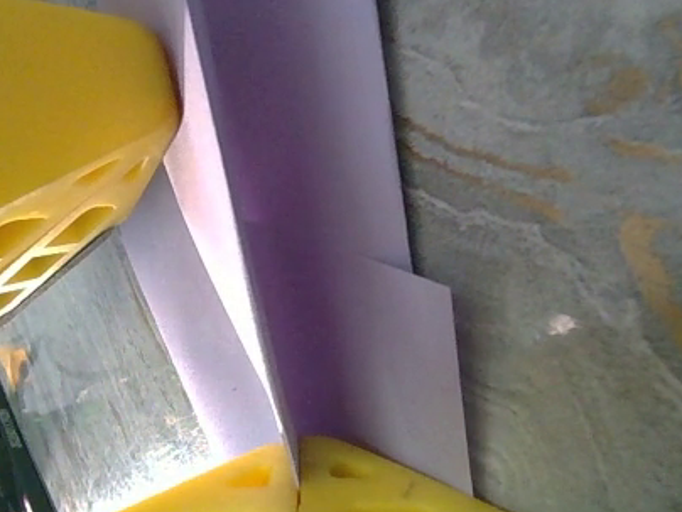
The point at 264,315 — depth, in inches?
3.8 inches or so.
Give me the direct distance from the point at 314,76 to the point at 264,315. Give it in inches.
That's roughly 1.4 inches.
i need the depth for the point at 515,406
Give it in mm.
Roughly 70 millimetres from the viewpoint.
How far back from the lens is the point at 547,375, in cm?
About 6.6 centimetres from the camera.
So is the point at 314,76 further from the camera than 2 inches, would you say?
Yes
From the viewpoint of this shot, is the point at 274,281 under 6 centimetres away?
No
